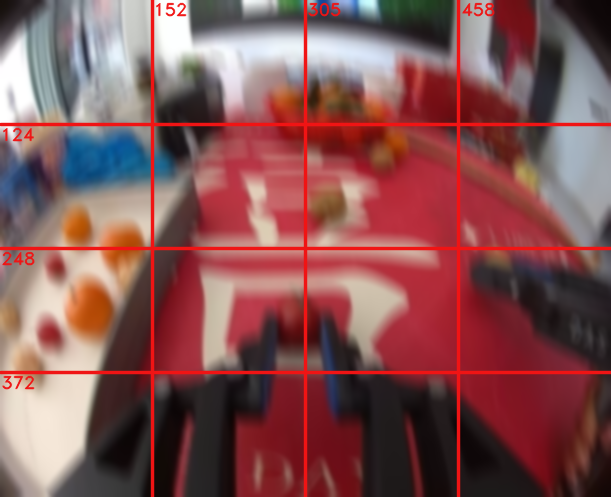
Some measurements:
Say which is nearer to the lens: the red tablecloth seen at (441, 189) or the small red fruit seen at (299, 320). the small red fruit
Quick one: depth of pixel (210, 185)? 0.220 meters
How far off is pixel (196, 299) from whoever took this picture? 0.137 meters
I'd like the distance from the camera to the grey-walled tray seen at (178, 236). 0.151 meters
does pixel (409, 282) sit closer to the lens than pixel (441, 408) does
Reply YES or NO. NO
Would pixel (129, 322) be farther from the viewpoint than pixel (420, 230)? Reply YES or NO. NO
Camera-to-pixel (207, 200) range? 0.204 meters
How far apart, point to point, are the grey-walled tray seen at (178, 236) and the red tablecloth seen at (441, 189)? 0.259 meters
